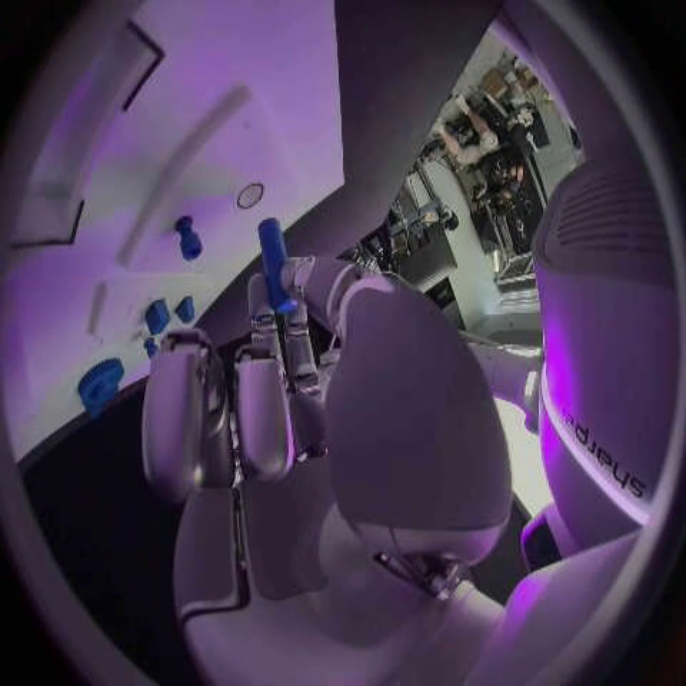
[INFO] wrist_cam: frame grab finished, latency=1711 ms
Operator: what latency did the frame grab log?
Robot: 1711 ms
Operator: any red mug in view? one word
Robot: No
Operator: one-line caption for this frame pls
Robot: A robot hand holds a blue cylinder beside a pale surface with several blue parts on it, under purple light.
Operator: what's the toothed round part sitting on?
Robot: the pale tabletop
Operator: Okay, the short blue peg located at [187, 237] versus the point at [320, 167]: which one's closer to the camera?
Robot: The short blue peg located at [187, 237].
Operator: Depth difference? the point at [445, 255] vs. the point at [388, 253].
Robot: 46.7 centimeters.
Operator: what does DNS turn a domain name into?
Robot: an IP address
